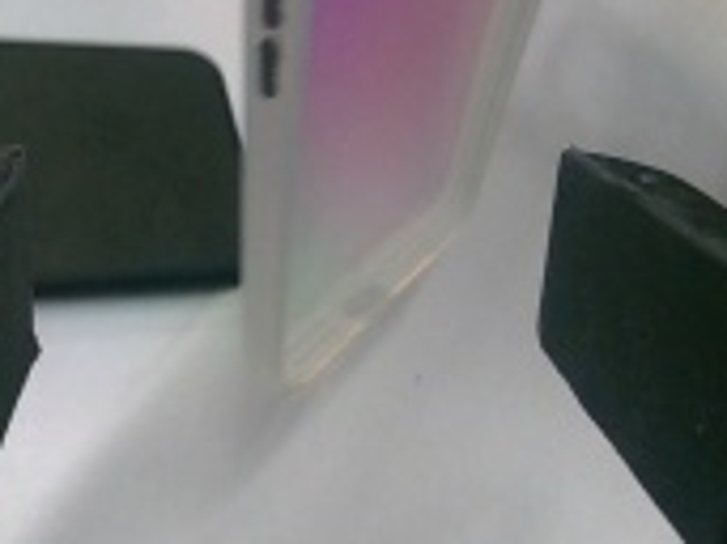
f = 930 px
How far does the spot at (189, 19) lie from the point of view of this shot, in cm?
29.2 centimetres.
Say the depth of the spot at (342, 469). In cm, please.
25.6 centimetres.
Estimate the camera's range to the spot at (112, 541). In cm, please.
21.6 centimetres.
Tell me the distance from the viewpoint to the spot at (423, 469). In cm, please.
26.9 centimetres.
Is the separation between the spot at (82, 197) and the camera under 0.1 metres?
No.
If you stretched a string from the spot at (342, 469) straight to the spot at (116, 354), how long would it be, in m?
0.069 metres.
